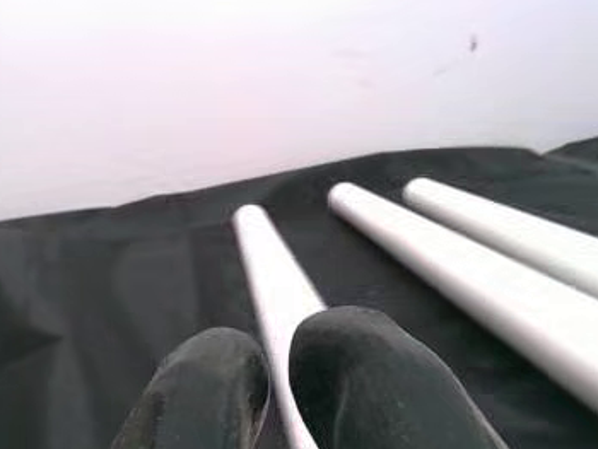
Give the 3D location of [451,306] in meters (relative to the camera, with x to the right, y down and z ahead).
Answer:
(0.082, 0.045, 0.384)

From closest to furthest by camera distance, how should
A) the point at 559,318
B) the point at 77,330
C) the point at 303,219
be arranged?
the point at 559,318
the point at 77,330
the point at 303,219

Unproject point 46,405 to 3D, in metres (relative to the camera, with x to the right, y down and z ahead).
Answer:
(-0.125, 0.090, 0.328)

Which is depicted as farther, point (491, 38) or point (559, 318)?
point (491, 38)

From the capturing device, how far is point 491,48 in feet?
2.09

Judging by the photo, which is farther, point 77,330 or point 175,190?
point 175,190

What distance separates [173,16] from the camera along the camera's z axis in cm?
58.9

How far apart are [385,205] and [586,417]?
9.27 inches

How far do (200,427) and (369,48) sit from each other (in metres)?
0.58

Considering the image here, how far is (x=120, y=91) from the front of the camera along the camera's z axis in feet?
1.96

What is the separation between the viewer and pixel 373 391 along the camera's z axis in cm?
7.4

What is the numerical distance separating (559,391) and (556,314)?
0.04m

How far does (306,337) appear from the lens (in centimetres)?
9.5

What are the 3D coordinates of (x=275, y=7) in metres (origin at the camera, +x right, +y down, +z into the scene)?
(-0.021, -0.182, 0.601)

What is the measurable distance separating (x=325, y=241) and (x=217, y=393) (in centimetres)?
43.1

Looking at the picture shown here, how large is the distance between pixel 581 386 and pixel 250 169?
0.41m

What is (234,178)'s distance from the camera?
631 millimetres

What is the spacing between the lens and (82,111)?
596 millimetres

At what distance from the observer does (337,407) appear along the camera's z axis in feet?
0.28

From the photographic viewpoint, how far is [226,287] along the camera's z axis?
1.451 ft

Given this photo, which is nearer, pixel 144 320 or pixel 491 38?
pixel 144 320

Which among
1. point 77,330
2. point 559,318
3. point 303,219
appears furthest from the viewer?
point 303,219
